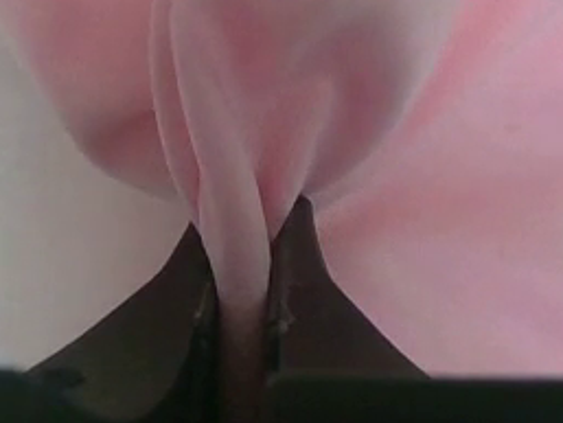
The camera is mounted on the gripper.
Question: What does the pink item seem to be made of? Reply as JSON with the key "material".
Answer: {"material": "fabric"}

Question: From where this photo was taken, how far away is point (x=301, y=31)? Answer in a sentence.
Answer: The estimated depth of point (x=301, y=31) from the camera is 13.6 centimeters.

Question: Tell me how far into the scene the cloth at pixel (x=426, y=42) sits, measured from the camera. Answer in a sentence.
Answer: The camera sees the cloth at pixel (x=426, y=42) at a depth of 15.2 centimeters.

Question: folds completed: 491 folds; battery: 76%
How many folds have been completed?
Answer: 491 folds

Question: Point (x=358, y=119) is how far from point (x=209, y=327)? Answer in a sentence.
Answer: The Euclidean distance from point (x=209, y=327) to point (x=358, y=119) measures 6.7 centimeters.

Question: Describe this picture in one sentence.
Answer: A close view of a pink cloth bunched up between the dark jaws of a gripper, with a pale surface to the left.

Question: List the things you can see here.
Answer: Pink cloth, dark gripper jaws, pale surface

